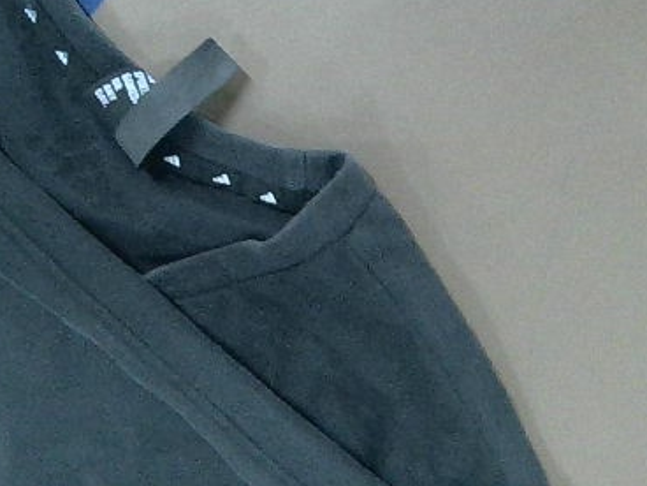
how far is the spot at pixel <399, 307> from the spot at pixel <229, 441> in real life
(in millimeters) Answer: 78 mm
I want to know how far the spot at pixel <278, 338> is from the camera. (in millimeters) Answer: 295 mm
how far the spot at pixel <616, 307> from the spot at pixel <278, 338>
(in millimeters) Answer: 113 mm
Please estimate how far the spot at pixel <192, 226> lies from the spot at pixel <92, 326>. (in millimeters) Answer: 55 mm
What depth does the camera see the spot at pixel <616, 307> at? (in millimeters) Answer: 278 mm
